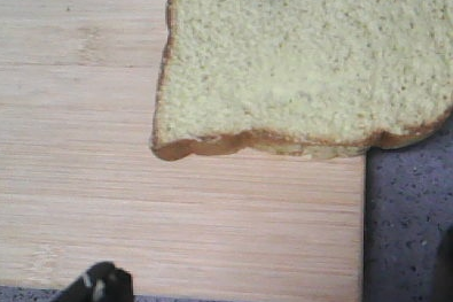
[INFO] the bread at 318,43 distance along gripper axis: 17 cm.
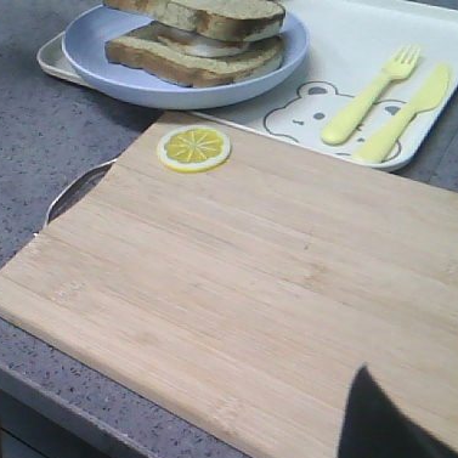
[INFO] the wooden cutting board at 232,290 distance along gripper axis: 26 cm.
